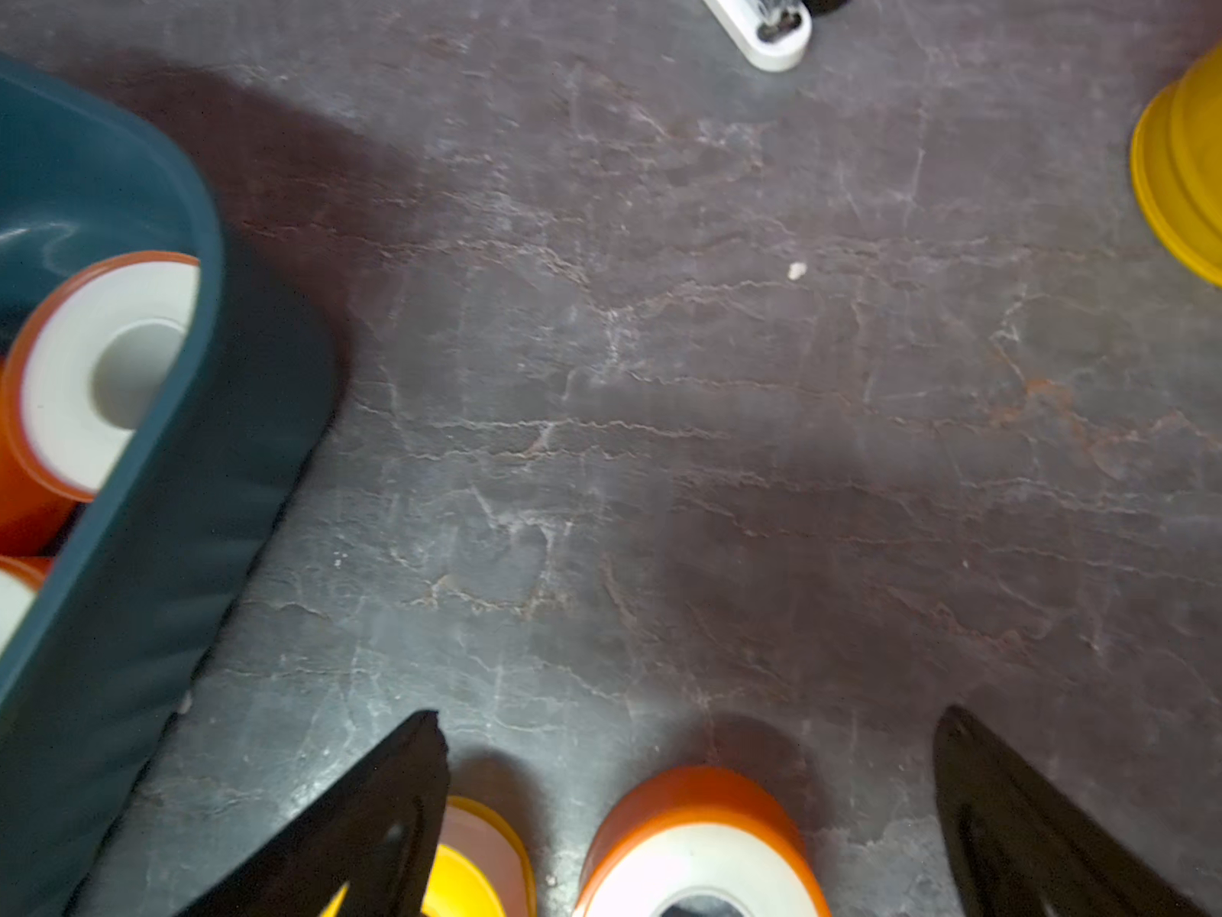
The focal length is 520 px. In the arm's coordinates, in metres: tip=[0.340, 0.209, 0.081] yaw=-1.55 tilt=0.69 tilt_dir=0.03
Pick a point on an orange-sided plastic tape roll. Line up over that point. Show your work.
Orange-sided plastic tape roll: at (699, 835)
Going straight down, the gripper lands at: (685, 674)
Offset right in the image ≈ 0.003 m
Offset up in the image ≈ -0.033 m
Image right, in the arm's axes = (cos(yaw), sin(yaw)) = (cos(-1.55), sin(-1.55)) = (0.021, -1.000)
Image up, in the arm's axes = (-sin(yaw), cos(yaw)) = (1.000, 0.021)
Move = offset right × image right + offset up × image up = 0.003 × (0.021, -1.000) + (-0.033) × (1.000, 0.021) = (-0.033, -0.004) m
Goal = tip + move = (0.340, 0.209) + (-0.033, -0.004) = (0.307, 0.205) m
Length of the move = √((-0.033)² + (-0.004)²) = 0.033 m
Already lined up (within 0.02 m)? 0.033 ≥ 0.02, so no
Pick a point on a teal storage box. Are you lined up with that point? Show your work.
Teal storage box: at (77, 186)
Going straight down, the gripper lands at: (685, 674)
Offset right in the image ≈ -0.202 m
Offset up in the image ≈ 0.142 m
Image right, in the arm's axes = (cos(yaw), sin(yaw)) = (cos(-1.55), sin(-1.55)) = (0.021, -1.000)
Image up, in the arm's axes = (-sin(yaw), cos(yaw)) = (1.000, 0.021)
Move = offset right × image right + offset up × image up = -0.202 × (0.021, -1.000) + 0.142 × (1.000, 0.021) = (0.138, 0.205) m
Goal = tip + move = (0.340, 0.209) + (0.138, 0.205) = (0.478, 0.414) m
Length of the move = √(0.138² + 0.205²) = 0.247 m
Lined up (within 0.02 m)? 0.247 ≥ 0.02, so no
